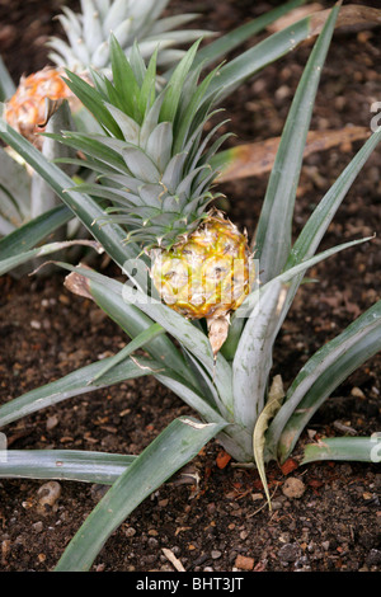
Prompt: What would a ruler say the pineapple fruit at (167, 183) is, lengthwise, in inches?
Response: 11.1in

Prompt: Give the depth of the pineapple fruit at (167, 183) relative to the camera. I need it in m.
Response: 0.903m

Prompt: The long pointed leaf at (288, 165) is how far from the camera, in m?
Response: 0.976m

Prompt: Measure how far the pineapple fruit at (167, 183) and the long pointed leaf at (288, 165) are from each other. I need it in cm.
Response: 13.7cm

